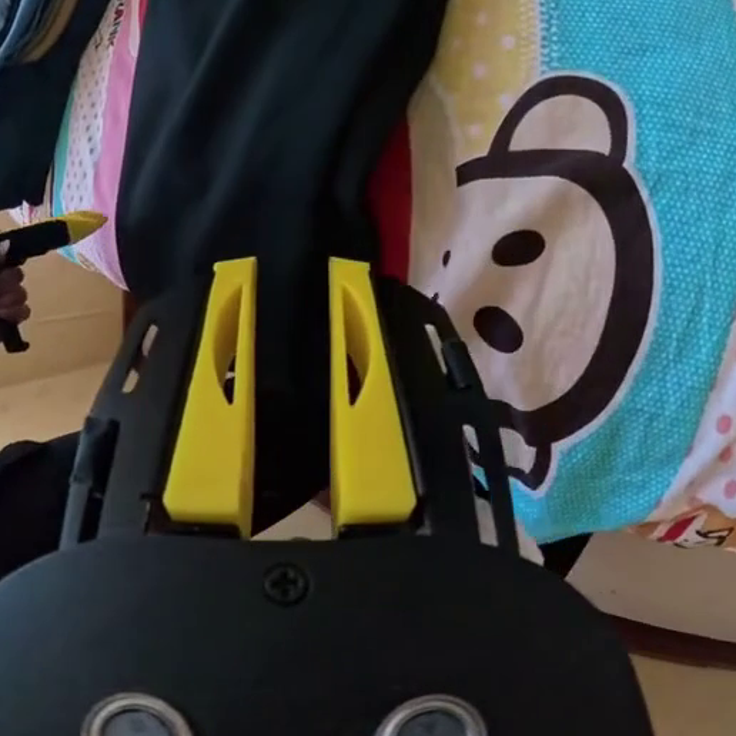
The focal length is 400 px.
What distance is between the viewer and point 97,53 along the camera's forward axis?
0.308 m

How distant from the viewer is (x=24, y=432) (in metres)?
0.967

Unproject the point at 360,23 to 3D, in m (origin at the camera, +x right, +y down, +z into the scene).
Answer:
(0.004, -0.161, 0.144)

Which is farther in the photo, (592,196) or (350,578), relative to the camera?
(592,196)

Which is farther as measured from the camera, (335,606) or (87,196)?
(87,196)

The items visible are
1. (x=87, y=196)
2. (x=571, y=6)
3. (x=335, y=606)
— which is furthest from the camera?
(x=87, y=196)

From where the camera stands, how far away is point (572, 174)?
0.147 meters

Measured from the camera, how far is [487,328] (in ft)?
0.597

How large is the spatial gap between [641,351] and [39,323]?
1673 millimetres

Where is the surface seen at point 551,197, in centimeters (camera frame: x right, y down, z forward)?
(8.1, -6.7, 15.4)

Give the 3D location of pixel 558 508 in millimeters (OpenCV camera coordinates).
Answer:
(97, 73, 192)

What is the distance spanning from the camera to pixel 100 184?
1.140ft

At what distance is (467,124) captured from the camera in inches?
6.37

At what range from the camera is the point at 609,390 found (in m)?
0.163

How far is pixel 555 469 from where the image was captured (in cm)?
18.4

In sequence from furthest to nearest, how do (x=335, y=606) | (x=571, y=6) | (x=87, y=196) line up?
(x=87, y=196), (x=571, y=6), (x=335, y=606)

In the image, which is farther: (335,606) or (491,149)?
(491,149)

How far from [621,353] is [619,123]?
0.095 meters

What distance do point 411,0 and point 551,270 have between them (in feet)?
0.469

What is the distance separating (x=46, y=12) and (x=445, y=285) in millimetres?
554

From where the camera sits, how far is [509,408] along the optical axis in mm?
186

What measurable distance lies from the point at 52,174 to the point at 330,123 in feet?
1.808

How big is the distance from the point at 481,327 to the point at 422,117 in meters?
0.105
